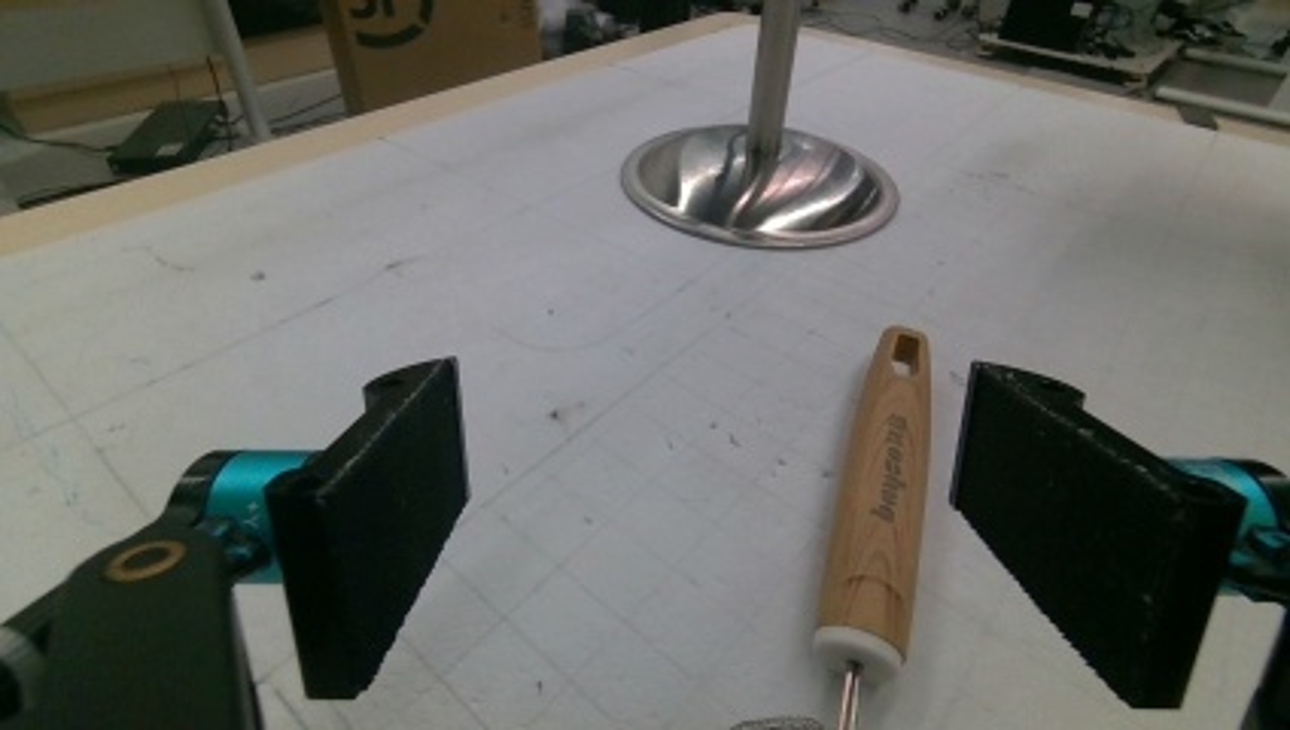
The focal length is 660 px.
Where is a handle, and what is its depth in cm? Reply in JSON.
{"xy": [871, 570], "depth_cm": 16.1}
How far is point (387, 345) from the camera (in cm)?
24.9
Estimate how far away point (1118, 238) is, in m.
0.330
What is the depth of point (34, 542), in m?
0.180
